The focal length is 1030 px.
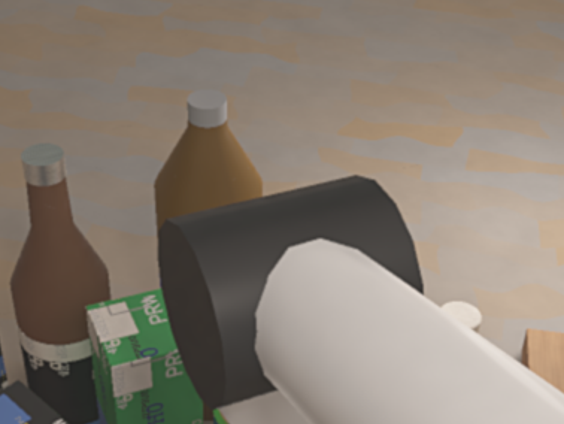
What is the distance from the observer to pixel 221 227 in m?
0.440

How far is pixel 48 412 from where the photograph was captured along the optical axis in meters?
0.657

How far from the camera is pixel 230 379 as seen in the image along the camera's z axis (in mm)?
427

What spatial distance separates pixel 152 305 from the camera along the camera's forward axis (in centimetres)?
77.3

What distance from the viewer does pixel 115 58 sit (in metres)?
1.492

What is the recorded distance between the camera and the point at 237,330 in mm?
421

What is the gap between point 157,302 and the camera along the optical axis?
0.776m

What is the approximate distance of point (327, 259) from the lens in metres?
0.422
